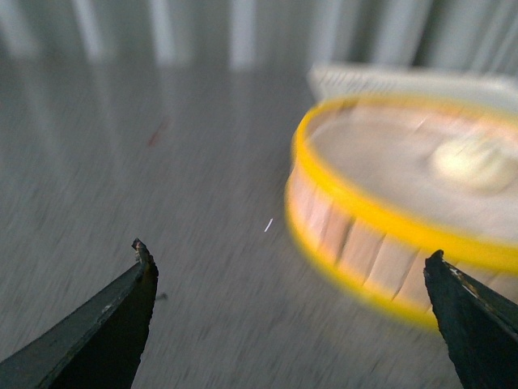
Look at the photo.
Input: distance left right from fingers to the basket @ column 380, row 235 (centimeters)? Count left as positive.
Output: -5.6
Input: How far apart are the fingertips and the bun @ column 473, row 160 (centimeters)?
Output: 24.9
Input: How far forward must the end effector still travel before its fingertips come level with the basket @ column 380, row 235 (centimeters)?
Output: 6.1
